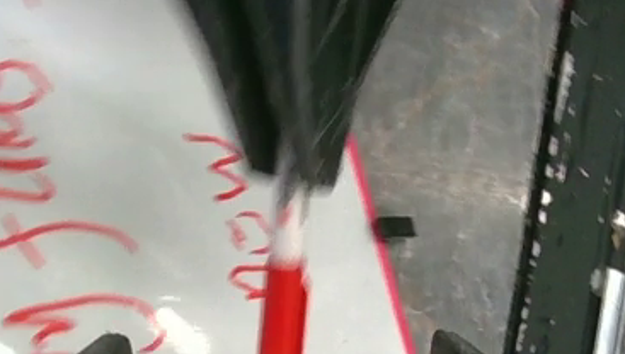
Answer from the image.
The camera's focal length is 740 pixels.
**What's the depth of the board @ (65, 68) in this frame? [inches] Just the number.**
13.4

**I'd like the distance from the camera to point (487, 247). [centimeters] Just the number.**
46.8

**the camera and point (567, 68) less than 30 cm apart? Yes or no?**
No.

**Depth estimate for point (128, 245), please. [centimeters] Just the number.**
33.3

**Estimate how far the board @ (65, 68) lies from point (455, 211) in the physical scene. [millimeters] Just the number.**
253

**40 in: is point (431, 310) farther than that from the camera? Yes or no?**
No.

